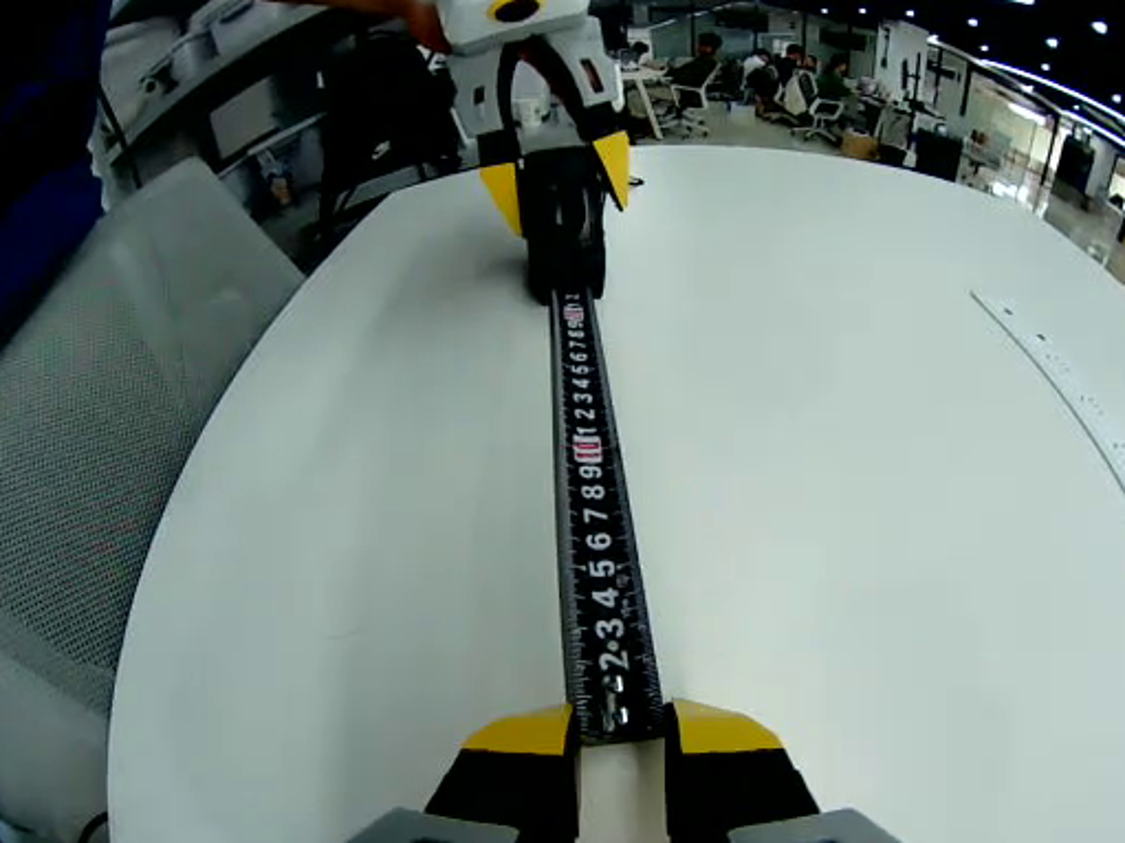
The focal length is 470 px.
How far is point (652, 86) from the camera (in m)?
3.381
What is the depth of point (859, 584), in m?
0.147
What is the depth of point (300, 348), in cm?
27.0
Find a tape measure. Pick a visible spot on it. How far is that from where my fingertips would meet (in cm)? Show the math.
Where the fingertips would meet: at (626, 701), depth ~ 12.5 cm
Tape measure: at (610, 668), depth ~ 11.7 cm
Ahead = object depth - fingertip depth = 11.7 - 12.5 = -0.8 cm
Right of the fingertips ~ -0.4 cm
Down from the fingertips ~ -1.4 cm
Distance = sqrt(ahead**2 + right**2 + down**2) = sqrt((-0.8)**2 + (-0.4)**2 + (-1.4)**2) = 1.7 cm
